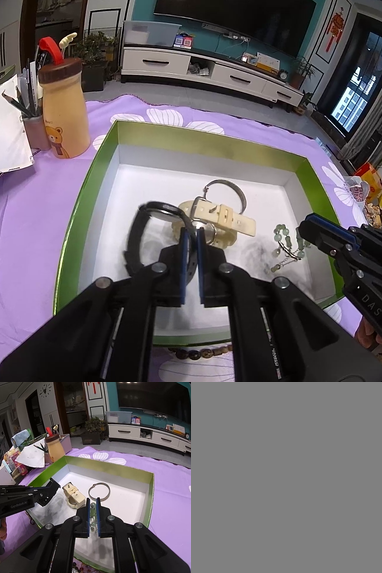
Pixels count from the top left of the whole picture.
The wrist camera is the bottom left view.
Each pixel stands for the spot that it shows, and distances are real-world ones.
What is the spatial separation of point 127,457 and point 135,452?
3.704 feet

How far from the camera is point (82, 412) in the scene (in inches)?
117.83

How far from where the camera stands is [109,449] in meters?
1.468

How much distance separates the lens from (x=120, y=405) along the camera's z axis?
1318 mm

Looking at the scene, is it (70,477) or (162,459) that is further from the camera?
(162,459)

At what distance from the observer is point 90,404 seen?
59.47 inches

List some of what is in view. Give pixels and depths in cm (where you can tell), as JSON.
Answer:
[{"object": "cream watch", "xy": [73, 495], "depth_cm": 17.7}, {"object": "box floor", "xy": [124, 499], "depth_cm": 21.8}, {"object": "green bead chain", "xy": [93, 511]}]

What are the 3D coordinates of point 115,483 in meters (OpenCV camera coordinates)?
(0.057, 0.017, 0.252)

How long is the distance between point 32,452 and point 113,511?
47.0 cm

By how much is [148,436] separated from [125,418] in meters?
0.549

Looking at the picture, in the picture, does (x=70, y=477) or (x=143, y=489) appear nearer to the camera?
(x=143, y=489)

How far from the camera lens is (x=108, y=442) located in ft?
5.598

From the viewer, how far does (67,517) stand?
196 millimetres

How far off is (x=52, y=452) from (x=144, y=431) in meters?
1.700

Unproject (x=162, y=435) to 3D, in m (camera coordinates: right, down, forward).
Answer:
(1.204, -0.745, 1.164)

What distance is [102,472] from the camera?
0.251 metres

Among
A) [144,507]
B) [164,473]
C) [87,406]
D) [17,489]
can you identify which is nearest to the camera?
[17,489]

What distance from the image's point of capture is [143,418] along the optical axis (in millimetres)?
1353
